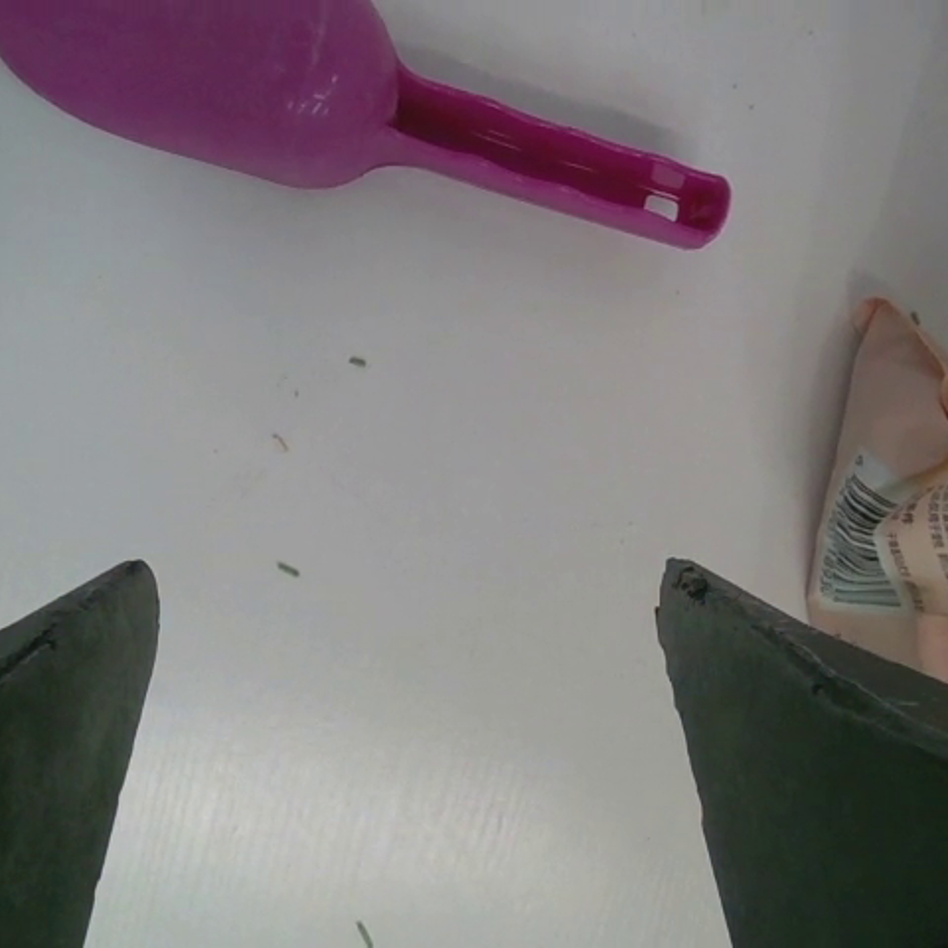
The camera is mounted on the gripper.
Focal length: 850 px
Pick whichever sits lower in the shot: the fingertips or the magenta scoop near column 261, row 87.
the fingertips
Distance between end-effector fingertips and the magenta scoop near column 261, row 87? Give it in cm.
15.2 cm
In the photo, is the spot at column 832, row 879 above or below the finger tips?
below
